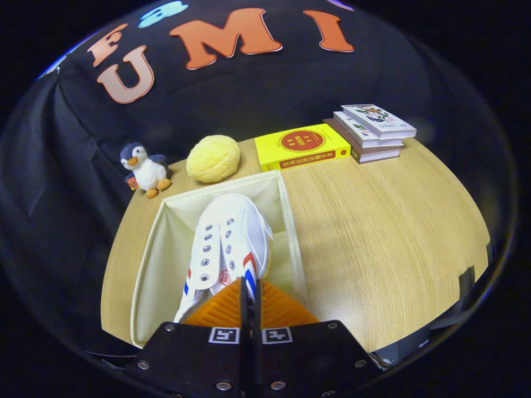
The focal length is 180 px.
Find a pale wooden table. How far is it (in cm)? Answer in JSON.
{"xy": [388, 232], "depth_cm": 27.6}
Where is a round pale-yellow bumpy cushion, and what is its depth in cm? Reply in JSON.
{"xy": [213, 158], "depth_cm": 45.9}
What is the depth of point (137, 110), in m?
0.588
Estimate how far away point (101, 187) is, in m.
0.756
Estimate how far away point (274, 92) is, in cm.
55.5
